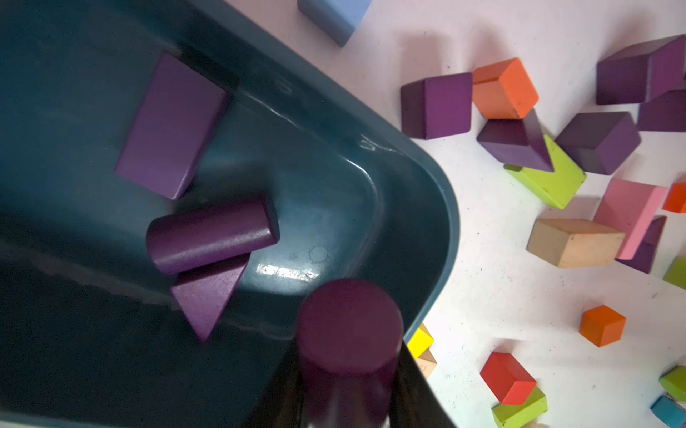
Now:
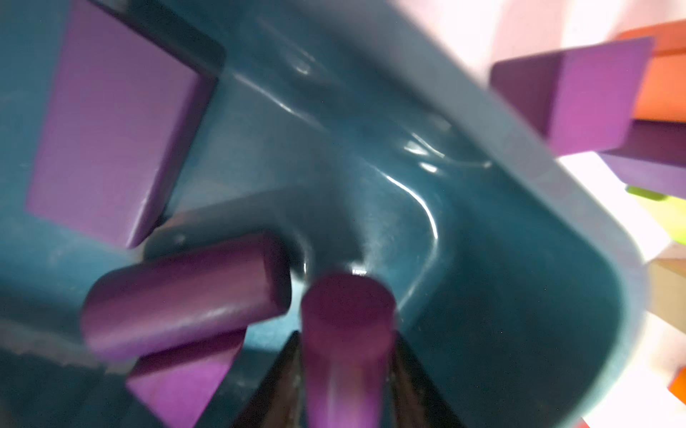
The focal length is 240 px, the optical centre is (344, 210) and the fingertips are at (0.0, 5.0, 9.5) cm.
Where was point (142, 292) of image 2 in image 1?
[185, 224]
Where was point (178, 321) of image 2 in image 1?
[208, 243]
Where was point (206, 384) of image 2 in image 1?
[223, 289]
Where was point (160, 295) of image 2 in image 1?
[197, 226]
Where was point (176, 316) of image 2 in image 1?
[207, 240]
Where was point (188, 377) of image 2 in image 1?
[211, 284]
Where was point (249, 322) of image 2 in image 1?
[254, 249]
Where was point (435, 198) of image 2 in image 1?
[374, 171]
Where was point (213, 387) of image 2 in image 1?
[228, 291]
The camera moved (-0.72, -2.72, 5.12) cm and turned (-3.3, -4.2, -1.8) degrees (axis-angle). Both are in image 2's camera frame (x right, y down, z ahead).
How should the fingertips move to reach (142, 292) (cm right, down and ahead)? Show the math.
In image 1: (185, 224)
Lens distortion: small
Corrected for the turn = (185, 224) rotated by (3.3, 4.2, 1.8) degrees = (209, 205)
Shift in y = 205 − 292 = -87 px
Pixels from centre = 205 − 210 = -5 px
Depth = (focal length × move down − pixels from centre × move ahead) ÷ shift = (240 × (-2.72) − (-5) × 5.12) ÷ (-87) = (-652.8 − (-25.6)) ÷ (-87) = -627.2 ÷ (-87) = 7.2 cm
Right of the camera ≈ -6.1 cm
Down from the camera ≈ 2.3 cm
Offset = (right, down, depth) − fingertips = (-6.1, 2.3, 7.2) − (0.0, 5.0, 9.5) = (-6.1, -2.7, -2.3) cm
Between the fingers? no
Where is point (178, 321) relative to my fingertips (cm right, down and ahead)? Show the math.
In image 1: (208, 243)
Lens distortion: small
Corrected for the turn = (208, 243) rotated by (3.3, 4.2, 1.8) degrees = (230, 224)
Shift in y = 224 − 321 = -97 px
Pixels from centre = 224 − 210 = 14 px
Depth = (focal length × move down − pixels from centre × move ahead) ÷ shift = (240 × (-2.72) − 14 × 5.12) ÷ (-97) = (-652.8 − 71.68) ÷ (-97) = -724.48 ÷ (-97) = 7.5 cm
Right of the camera ≈ -5.2 cm
Down from the camera ≈ 3.3 cm
Offset = (right, down, depth) − fingertips = (-5.2, 3.3, 7.5) − (0.0, 5.0, 9.5) = (-5.2, -1.7, -2.0) cm
Between the fingers? no
